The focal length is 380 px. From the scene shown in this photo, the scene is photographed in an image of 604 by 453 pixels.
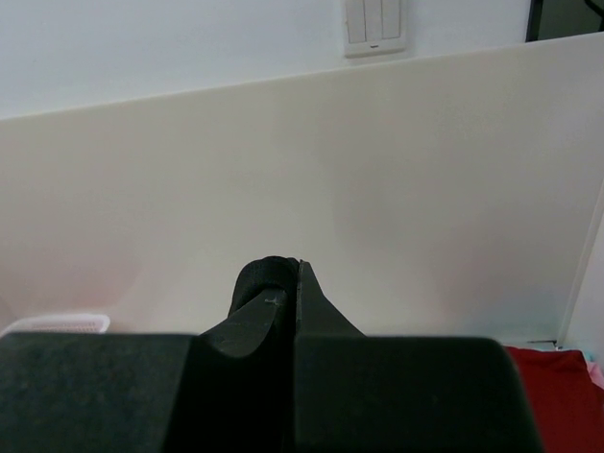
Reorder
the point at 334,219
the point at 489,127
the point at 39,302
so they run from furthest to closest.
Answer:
1. the point at 39,302
2. the point at 334,219
3. the point at 489,127

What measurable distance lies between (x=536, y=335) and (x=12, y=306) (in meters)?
1.129

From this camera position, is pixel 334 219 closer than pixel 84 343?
No

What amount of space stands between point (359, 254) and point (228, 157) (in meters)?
0.276

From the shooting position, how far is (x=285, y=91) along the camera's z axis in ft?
1.702

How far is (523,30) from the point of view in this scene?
1.557ft

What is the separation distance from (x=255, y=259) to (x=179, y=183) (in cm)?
18.7

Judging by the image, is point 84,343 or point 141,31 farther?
point 141,31

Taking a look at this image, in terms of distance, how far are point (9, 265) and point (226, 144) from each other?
0.576 meters

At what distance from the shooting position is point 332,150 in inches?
21.93

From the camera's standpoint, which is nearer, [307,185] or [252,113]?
[252,113]

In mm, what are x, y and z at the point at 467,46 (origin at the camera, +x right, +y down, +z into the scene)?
(222, -242, 494)

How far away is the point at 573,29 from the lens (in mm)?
463

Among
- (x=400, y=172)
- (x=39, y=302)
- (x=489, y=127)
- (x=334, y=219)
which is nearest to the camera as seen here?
(x=489, y=127)

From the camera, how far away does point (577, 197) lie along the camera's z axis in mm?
550

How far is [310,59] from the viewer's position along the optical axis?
52.7cm

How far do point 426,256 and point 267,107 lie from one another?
36.3 centimetres

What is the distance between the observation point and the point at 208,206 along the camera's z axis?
0.642m

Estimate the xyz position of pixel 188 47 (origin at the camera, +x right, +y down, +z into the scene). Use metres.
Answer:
(-0.162, -0.256, 0.536)

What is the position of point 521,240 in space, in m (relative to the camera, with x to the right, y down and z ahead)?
(0.361, 0.023, 0.605)

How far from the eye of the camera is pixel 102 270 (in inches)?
30.05

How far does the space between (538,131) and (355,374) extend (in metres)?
0.589

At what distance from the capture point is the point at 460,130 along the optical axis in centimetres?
51.6
